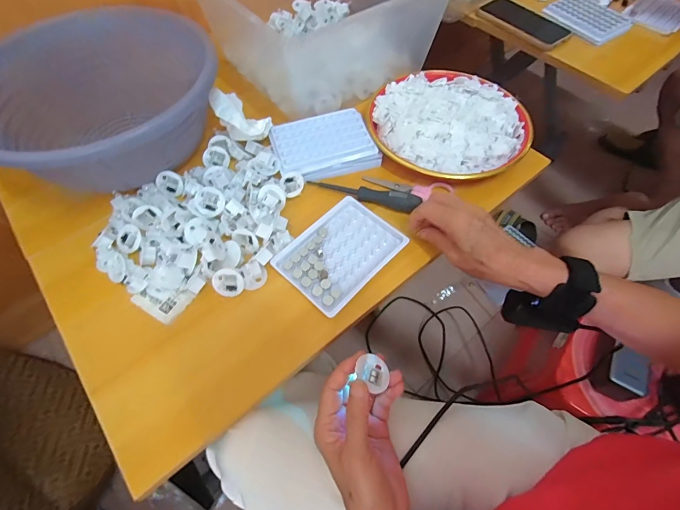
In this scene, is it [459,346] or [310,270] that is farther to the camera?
[459,346]

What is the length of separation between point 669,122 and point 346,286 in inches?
43.21

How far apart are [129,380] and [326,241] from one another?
0.238 metres

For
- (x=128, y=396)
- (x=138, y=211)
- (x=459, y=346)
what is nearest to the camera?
(x=128, y=396)

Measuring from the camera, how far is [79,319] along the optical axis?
1.215 feet

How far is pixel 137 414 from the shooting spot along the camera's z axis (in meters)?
0.313

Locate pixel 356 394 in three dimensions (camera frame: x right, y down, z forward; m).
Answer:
(0.013, 0.112, 0.286)

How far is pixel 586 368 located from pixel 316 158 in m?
0.497

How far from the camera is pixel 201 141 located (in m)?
0.499

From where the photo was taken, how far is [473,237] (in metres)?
0.351

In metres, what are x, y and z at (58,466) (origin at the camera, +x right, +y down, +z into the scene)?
(-0.499, 0.375, 0.634)

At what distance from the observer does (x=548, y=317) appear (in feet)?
1.209

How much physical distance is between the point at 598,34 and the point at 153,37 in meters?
0.740

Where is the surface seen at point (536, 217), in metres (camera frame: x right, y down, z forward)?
(0.584, -0.111, 1.060)

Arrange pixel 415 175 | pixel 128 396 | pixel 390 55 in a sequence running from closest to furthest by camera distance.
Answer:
pixel 128 396 < pixel 415 175 < pixel 390 55

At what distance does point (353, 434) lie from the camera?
272mm

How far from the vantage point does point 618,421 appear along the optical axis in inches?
19.69

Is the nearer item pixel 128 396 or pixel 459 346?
pixel 128 396

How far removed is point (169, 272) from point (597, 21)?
83.6 cm

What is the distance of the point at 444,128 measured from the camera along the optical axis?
0.490m

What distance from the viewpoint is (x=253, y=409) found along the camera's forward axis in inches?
13.21

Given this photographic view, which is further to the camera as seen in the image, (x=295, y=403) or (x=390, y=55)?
(x=390, y=55)

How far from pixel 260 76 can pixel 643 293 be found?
537 mm
